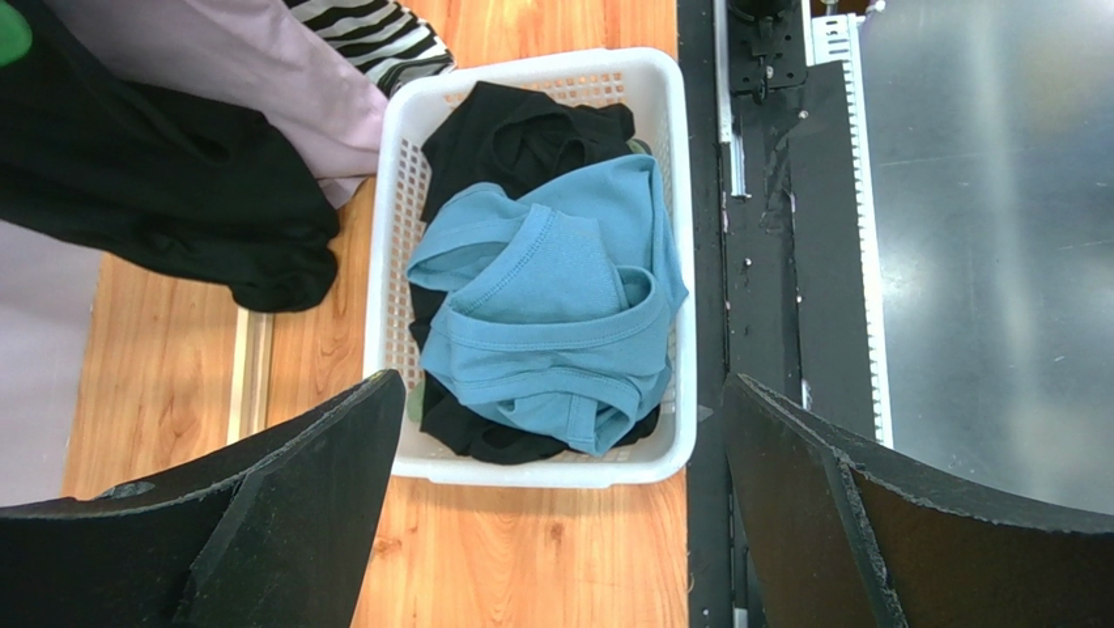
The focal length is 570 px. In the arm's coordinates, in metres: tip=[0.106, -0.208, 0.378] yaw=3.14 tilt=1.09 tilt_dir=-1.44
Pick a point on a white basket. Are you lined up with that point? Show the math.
White basket: at (590, 77)
Spot straight below the gripper: (661, 418)
Error right in the picture ≈ -0.051 m
Error up in the picture ≈ 0.287 m
Picture right, in the arm's axes = (cos(yaw), sin(yaw)) = (cos(3.14), sin(3.14)) = (-1.000, 0.002)
Picture up, in the arm's axes = (-sin(yaw), cos(yaw)) = (-0.002, -1.000)
Move = error right × picture right + error up × picture up = -0.051 × (-1.000, 0.002) + 0.287 × (-0.002, -1.000) = (0.050, -0.287) m
Goal = tip + move = (0.106, -0.208) + (0.050, -0.287) = (0.156, -0.495) m
Distance to move = √(0.050² + (-0.287)²) = 0.291 m
Lined up (within 0.02 m)? 0.291 ≥ 0.02, so no
